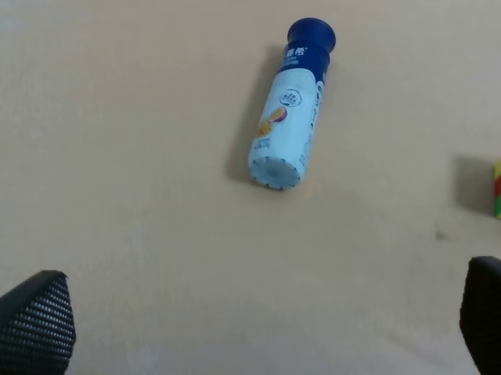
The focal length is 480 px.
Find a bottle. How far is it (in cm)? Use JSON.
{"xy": [279, 155], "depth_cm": 38.0}
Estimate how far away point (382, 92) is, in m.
0.482
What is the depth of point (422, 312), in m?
0.364
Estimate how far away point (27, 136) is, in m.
0.448
